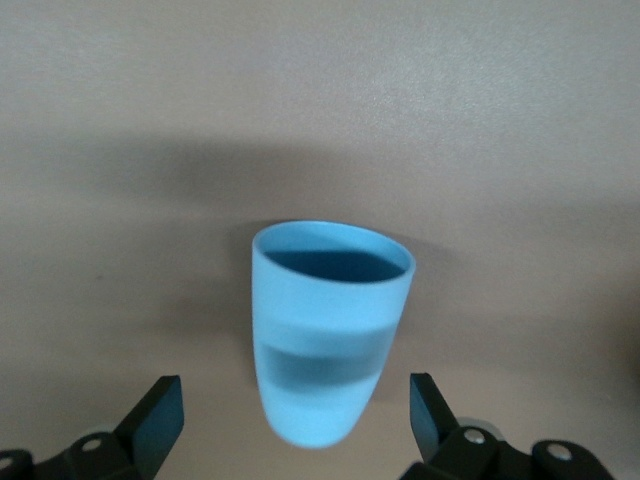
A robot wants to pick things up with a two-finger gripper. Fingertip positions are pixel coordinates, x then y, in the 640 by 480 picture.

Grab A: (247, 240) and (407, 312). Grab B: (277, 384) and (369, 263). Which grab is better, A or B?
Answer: A

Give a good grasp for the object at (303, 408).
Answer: [[239, 334], [404, 350]]

